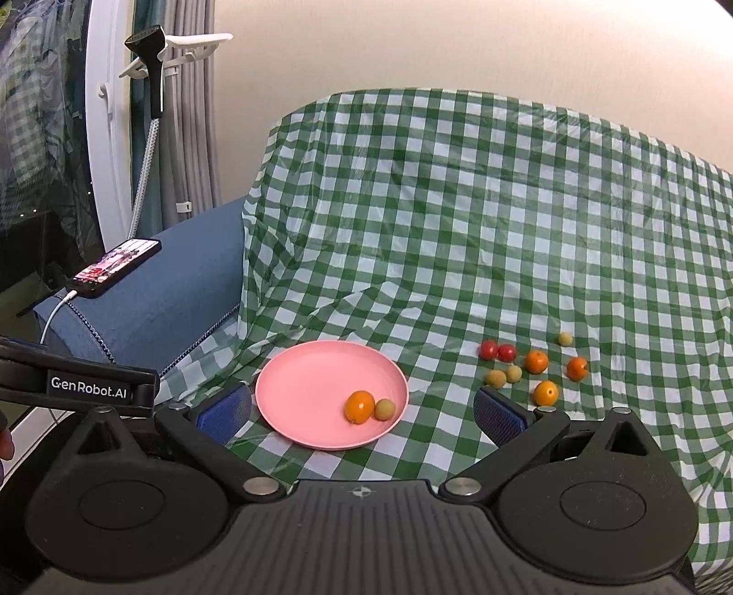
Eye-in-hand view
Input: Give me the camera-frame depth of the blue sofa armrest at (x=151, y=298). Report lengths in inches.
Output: About 15.6 inches
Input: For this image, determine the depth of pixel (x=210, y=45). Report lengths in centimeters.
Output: About 59.6 centimeters
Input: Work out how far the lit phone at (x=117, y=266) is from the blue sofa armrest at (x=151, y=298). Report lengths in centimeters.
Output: About 7.5 centimeters
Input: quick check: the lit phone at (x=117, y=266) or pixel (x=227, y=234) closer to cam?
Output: The lit phone at (x=117, y=266)
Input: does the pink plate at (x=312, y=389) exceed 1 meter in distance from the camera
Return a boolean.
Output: False
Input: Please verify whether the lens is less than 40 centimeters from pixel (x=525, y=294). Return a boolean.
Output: False
